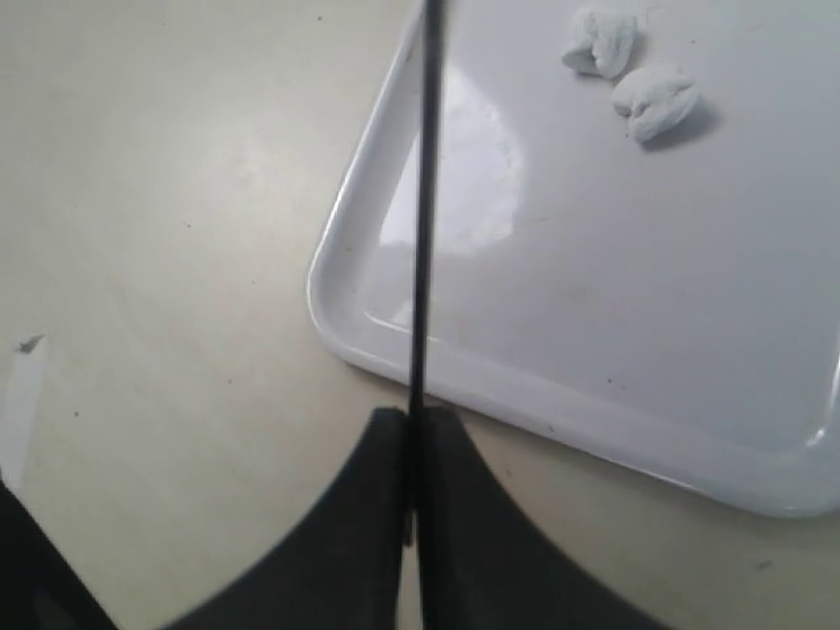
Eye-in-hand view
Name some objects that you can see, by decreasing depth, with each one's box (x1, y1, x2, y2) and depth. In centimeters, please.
1. white crumpled ball: [562, 7, 638, 79]; 23.3 cm
2. white crumpled ball: [612, 64, 700, 143]; 22.3 cm
3. white plastic tray: [308, 0, 840, 516]; 20.9 cm

